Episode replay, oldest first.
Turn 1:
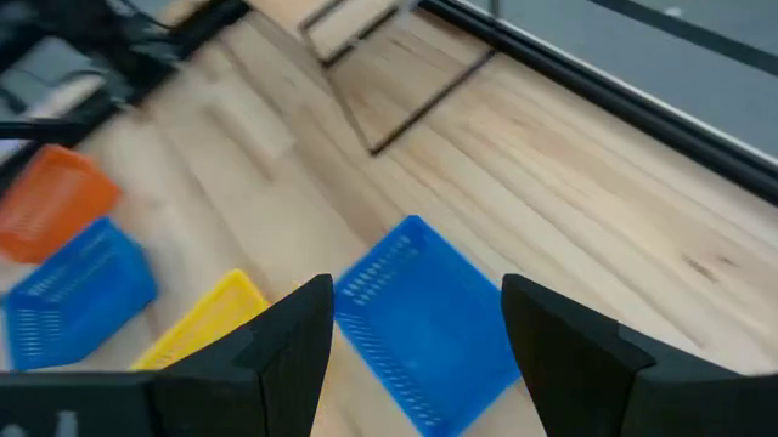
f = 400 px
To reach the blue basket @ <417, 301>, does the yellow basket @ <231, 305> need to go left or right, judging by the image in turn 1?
right
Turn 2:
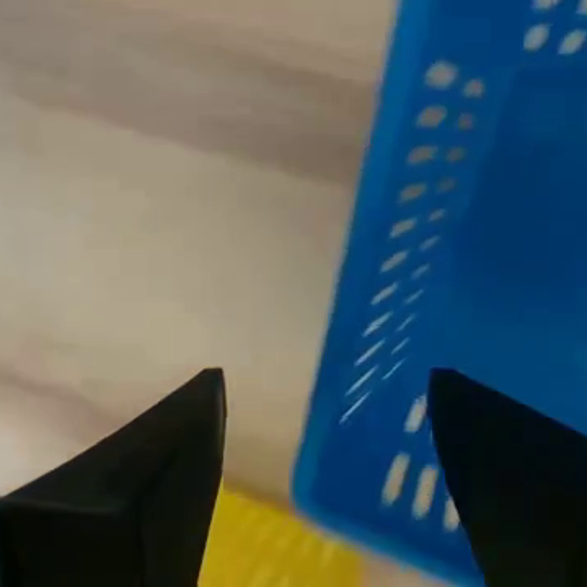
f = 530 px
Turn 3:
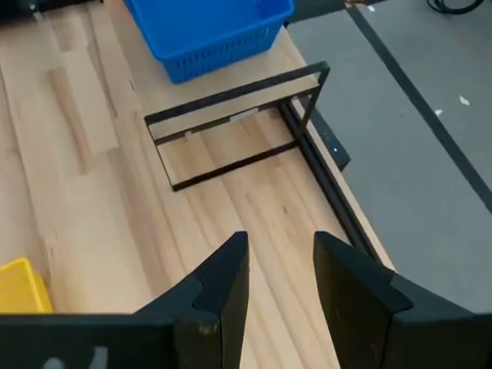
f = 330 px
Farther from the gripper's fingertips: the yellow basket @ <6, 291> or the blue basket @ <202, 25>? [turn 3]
the yellow basket
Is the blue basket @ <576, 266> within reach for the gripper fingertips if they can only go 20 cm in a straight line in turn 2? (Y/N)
Y
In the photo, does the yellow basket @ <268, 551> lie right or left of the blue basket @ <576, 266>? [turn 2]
left
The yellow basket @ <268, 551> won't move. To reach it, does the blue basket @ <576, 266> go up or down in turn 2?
down
